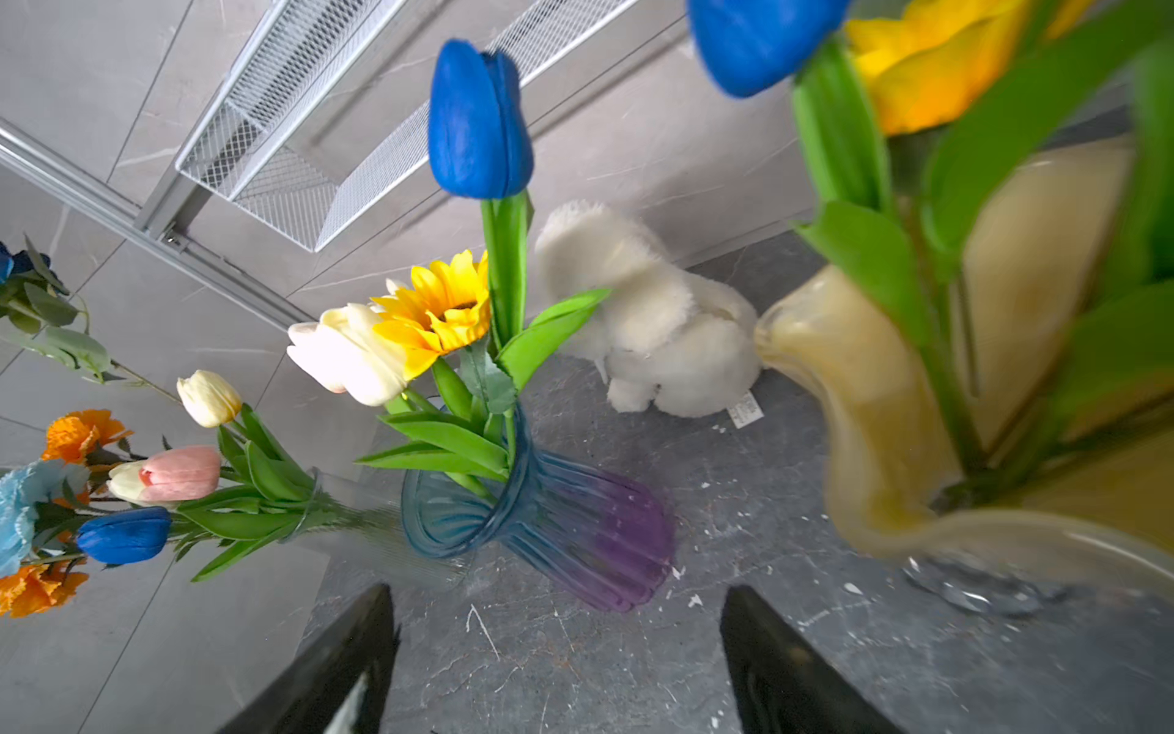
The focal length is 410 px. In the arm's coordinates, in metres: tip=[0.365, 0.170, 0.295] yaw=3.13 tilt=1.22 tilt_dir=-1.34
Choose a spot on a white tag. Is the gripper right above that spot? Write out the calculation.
White tag: at (743, 411)
Going straight down, the gripper lands at: (795, 686)
Error right in the picture ≈ 0.018 m (measured parallel to the ground, though from here the point appears left of the landing spot)
Error up in the picture ≈ 0.195 m
Picture right, in the arm's axes = (cos(yaw), sin(yaw)) = (cos(3.13), sin(3.13)) = (-1.000, 0.012)
Picture up, in the arm's axes = (-sin(yaw), cos(yaw)) = (-0.012, -1.000)
Move = error right × picture right + error up × picture up = 0.018 × (-1.000, 0.012) + 0.195 × (-0.012, -1.000) = (-0.020, -0.195) m
New position = tip + move = (0.365, 0.170) + (-0.020, -0.195) = (0.345, -0.025) m
Length of the move = √((-0.020)² + (-0.195)²) = 0.196 m
Lined up (within 0.02 m)? 0.196 ≥ 0.02, so no
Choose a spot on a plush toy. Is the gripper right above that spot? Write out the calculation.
Plush toy: at (666, 334)
Going straight down, the gripper lands at: (795, 686)
Error right in the picture ≈ 0.001 m
Error up in the picture ≈ 0.174 m
Picture right, in the arm's axes = (cos(yaw), sin(yaw)) = (cos(3.13), sin(3.13)) = (-1.000, 0.012)
Picture up, in the arm's axes = (-sin(yaw), cos(yaw)) = (-0.012, -1.000)
Move = error right × picture right + error up × picture up = 0.001 × (-1.000, 0.012) + 0.174 × (-0.012, -1.000) = (-0.003, -0.174) m
New position = tip + move = (0.365, 0.170) + (-0.003, -0.174) = (0.362, -0.004) m
Length of the move = √((-0.003)² + (-0.174)²) = 0.174 m
Lined up (within 0.02 m)? 0.174 ≥ 0.02, so no
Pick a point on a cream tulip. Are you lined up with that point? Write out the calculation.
Cream tulip: at (210, 399)
Going straight down, the gripper lands at: (795, 686)
Error right in the picture ≈ -0.329 m
Error up in the picture ≈ 0.164 m
Picture right, in the arm's axes = (cos(yaw), sin(yaw)) = (cos(3.13), sin(3.13)) = (-1.000, 0.012)
Picture up, in the arm's axes = (-sin(yaw), cos(yaw)) = (-0.012, -1.000)
Move = error right × picture right + error up × picture up = -0.329 × (-1.000, 0.012) + 0.164 × (-0.012, -1.000) = (0.327, -0.168) m
New position = tip + move = (0.365, 0.170) + (0.327, -0.168) = (0.692, 0.002) m
Length of the move = √(0.327² + (-0.168)²) = 0.368 m
Lined up (within 0.02 m)? 0.368 ≥ 0.02, so no
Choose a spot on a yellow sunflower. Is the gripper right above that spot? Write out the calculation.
Yellow sunflower: at (434, 317)
Going straight down, the gripper lands at: (795, 686)
Error right in the picture ≈ -0.067 m
Error up in the picture ≈ 0.115 m
Picture right, in the arm's axes = (cos(yaw), sin(yaw)) = (cos(3.13), sin(3.13)) = (-1.000, 0.012)
Picture up, in the arm's axes = (-sin(yaw), cos(yaw)) = (-0.012, -1.000)
Move = error right × picture right + error up × picture up = -0.067 × (-1.000, 0.012) + 0.115 × (-0.012, -1.000) = (0.066, -0.116) m
New position = tip + move = (0.365, 0.170) + (0.066, -0.116) = (0.431, 0.054) m
Length of the move = √(0.066² + (-0.116)²) = 0.133 m
Lined up (within 0.02 m)? 0.133 ≥ 0.02, so no
